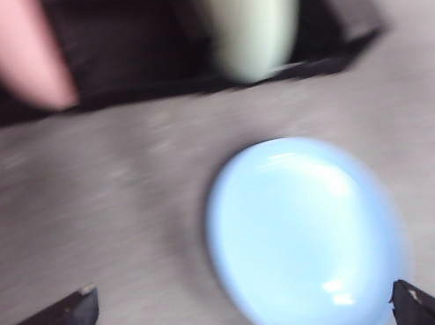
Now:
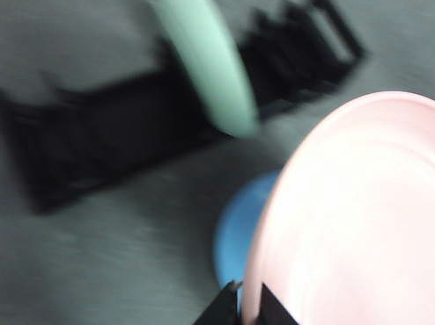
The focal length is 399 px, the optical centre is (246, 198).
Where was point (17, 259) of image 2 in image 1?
out of view
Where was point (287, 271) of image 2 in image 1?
moved
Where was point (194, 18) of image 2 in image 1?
out of view
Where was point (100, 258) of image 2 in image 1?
[53, 192]
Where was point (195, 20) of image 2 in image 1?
out of view
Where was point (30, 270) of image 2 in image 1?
out of view
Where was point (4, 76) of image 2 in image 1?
out of view
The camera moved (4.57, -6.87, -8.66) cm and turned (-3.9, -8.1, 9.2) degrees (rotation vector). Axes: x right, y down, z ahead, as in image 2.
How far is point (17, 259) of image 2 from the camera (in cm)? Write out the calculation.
In image 1: out of view, so can't triangulate
Depth ≈ 39.8 cm
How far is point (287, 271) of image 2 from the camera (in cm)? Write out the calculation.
In image 1: it moved, so can't triangulate
Depth ≈ 14.6 cm
